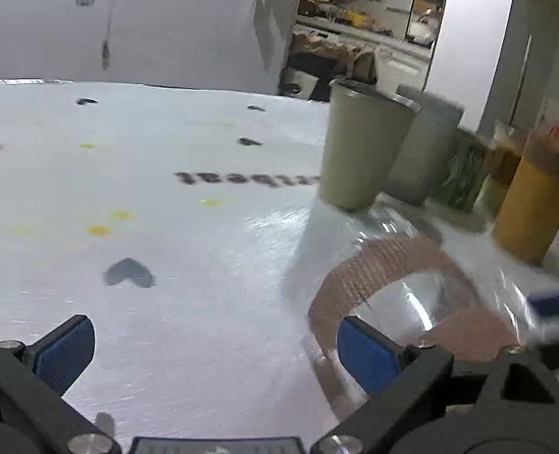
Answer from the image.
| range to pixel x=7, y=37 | 90.9 centimeters |
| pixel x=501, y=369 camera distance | 8.8 centimeters |
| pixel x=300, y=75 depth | 144.2 centimeters |
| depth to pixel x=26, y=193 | 27.4 centimeters |
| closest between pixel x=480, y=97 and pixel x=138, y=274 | Pixel x=138, y=274 |
